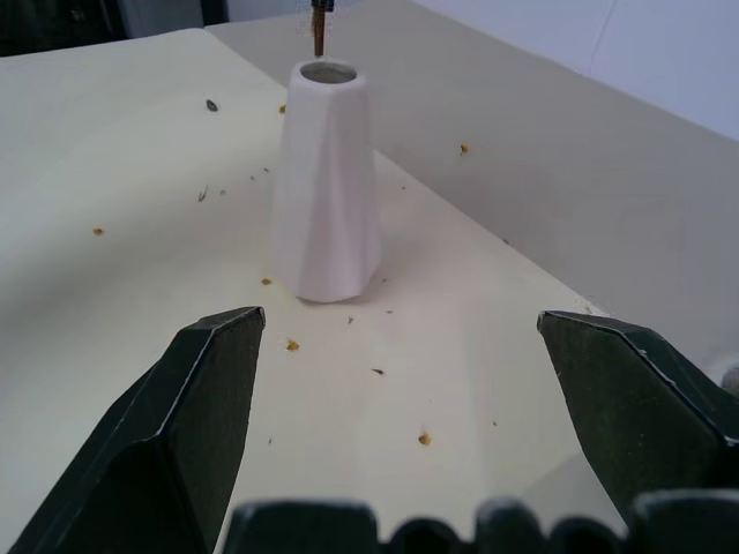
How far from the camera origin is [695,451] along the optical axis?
0.199ft

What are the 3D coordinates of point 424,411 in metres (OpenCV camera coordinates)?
(0.035, 0.079, 0.267)

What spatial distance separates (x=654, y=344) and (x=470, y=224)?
1.087 ft

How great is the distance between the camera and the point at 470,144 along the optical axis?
486 mm

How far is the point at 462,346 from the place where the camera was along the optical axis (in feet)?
0.994

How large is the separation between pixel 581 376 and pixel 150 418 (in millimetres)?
74

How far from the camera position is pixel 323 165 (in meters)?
0.250

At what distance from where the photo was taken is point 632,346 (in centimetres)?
7.3

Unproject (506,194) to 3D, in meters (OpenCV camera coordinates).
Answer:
(0.134, -0.077, 0.431)

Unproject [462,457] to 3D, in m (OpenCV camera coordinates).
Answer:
(0.053, 0.099, 0.249)

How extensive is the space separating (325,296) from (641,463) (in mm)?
247

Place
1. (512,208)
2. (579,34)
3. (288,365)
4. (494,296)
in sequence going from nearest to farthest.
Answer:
1. (288,365)
2. (494,296)
3. (512,208)
4. (579,34)

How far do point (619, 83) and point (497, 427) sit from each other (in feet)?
1.844

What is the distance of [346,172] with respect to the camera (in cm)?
25.7

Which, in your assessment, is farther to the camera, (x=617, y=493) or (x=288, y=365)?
(x=288, y=365)

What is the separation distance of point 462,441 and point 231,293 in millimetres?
177

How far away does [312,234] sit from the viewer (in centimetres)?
27.7

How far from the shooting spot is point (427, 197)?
417 millimetres

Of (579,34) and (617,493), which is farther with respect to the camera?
(579,34)

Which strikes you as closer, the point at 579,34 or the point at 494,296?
the point at 494,296

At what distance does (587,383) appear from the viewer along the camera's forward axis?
0.276 ft

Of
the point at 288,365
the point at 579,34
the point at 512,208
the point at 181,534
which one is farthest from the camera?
the point at 579,34

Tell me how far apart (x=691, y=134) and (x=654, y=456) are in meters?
0.649
